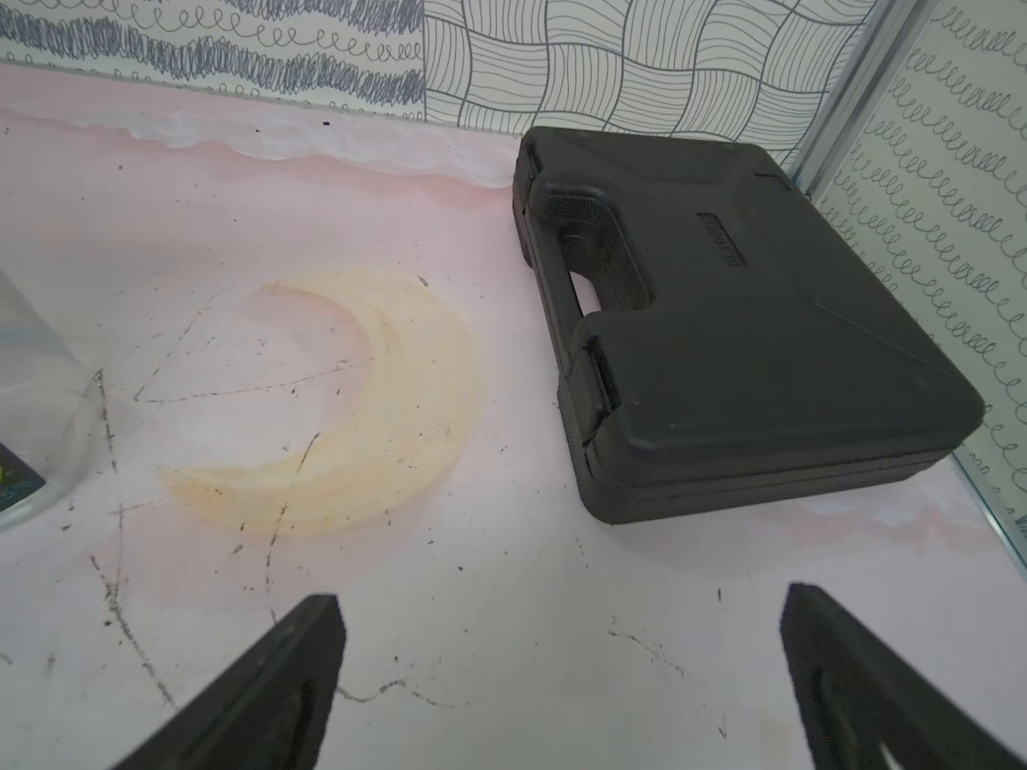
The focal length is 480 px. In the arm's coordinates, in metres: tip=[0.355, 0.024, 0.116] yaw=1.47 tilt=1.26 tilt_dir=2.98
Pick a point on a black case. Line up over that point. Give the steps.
Black case: pixel (756, 381)
Spot straight below the gripper: (506, 720)
Offset right in the picture ≈ 0.089 m
Offset up in the picture ≈ 0.101 m
Picture right, in the arm's axes = (cos(yaw), sin(yaw)) = (cos(1.47), sin(1.47)) = (0.101, 0.995)
Picture up, in the arm's axes = (-sin(yaw), cos(yaw)) = (-0.995, 0.101)
Move = offset right · picture right + offset up · picture up = 0.089 · (0.101, 0.995) + 0.101 · (-0.995, 0.101) = (-0.092, 0.099) m
New position = tip + move = (0.355, 0.024) + (-0.092, 0.099) = (0.263, 0.123) m
Length of the move = √((-0.092)² + 0.099²) = 0.135 m
Lined up before the move (within 0.02 m)? 0.135 ≥ 0.02, so no
